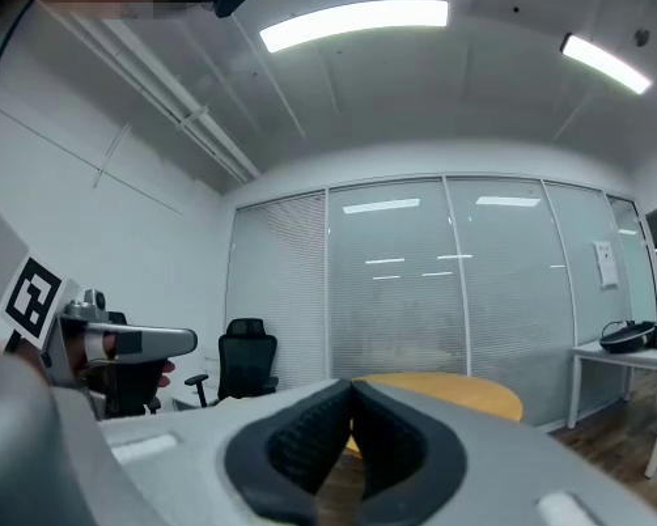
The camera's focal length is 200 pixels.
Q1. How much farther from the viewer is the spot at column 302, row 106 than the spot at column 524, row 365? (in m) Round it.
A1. 1.2m.

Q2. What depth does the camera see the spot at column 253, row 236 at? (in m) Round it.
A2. 2.0m.

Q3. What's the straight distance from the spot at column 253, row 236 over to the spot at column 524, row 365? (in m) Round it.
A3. 2.7m.

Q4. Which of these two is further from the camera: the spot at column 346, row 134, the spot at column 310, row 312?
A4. The spot at column 346, row 134.

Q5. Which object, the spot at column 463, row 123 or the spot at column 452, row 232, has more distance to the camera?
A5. The spot at column 463, row 123.

